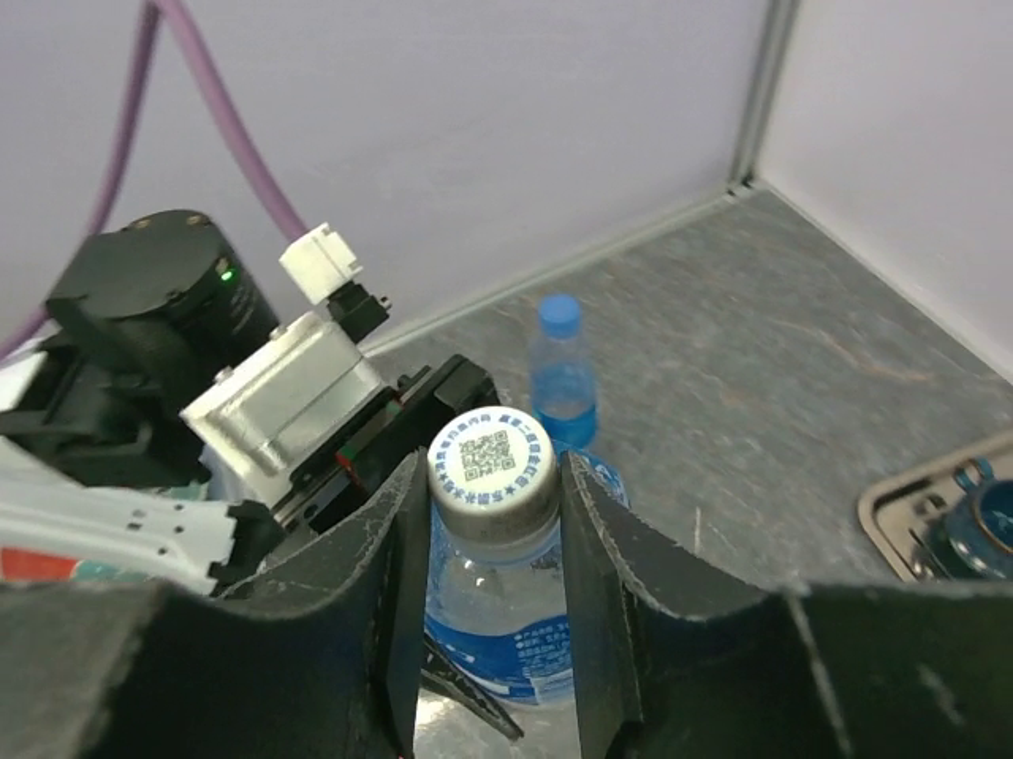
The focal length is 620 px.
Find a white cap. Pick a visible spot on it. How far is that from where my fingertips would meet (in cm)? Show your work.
Where the fingertips would meet: at (495, 467), depth ≈ 14.9 cm
White cap: at (494, 475), depth ≈ 13.2 cm
Ahead = object depth − fingertip depth = 13.2 − 14.9 = -1.7 cm
Right of the fingertips ≈ 0.0 cm
Down from the fingertips ≈ -0.1 cm
Distance = √(ahead² + right² + down²) = √((-1.7)² + 0.0² + (-0.1)²) = 1.7 cm
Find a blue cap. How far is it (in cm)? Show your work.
Location: (561, 309)
Edges: (559, 294), (559, 337)
Size in pixels = 337 − 294 = 43 px
Real size ≈ 3.4 cm
Distance = focal length × real size ÷ size in pixels = 620 × 3.4 ÷ 43 = 49.0 cm
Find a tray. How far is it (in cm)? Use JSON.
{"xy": [898, 509], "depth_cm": 58.3}
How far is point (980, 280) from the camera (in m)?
0.663
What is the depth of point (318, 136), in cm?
60.7
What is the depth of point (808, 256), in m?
0.784
